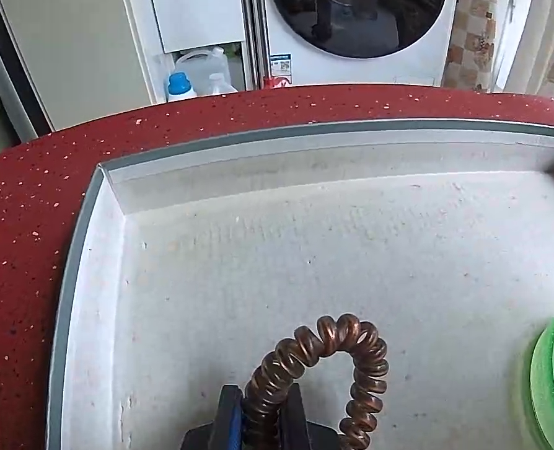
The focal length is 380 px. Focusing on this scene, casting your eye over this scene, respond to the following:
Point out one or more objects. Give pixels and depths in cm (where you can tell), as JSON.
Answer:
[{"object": "bangle", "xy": [544, 364]}, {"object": "copper-brown coil bracelet", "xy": [344, 351]}, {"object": "shallow white tray", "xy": [196, 270], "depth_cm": 16.4}]

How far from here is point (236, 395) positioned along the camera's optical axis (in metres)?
0.103

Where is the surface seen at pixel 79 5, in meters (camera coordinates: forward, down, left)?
(0.592, -0.453, 0.370)

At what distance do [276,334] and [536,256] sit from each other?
137 millimetres

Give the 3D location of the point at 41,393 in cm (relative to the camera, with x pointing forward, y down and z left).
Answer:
(13.0, 6.8, 10.2)

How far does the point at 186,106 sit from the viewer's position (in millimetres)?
267

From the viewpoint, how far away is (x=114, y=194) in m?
0.177

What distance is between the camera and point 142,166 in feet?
0.565

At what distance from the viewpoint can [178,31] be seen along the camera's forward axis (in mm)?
973

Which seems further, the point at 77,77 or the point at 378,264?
the point at 77,77

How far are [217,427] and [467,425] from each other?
91 mm

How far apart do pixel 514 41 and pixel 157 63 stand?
1158 millimetres

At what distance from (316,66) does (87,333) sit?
1097 millimetres

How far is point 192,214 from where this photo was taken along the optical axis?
186 mm

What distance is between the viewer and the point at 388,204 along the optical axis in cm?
18.5

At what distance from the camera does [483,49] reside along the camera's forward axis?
1069mm

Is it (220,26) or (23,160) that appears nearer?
(23,160)
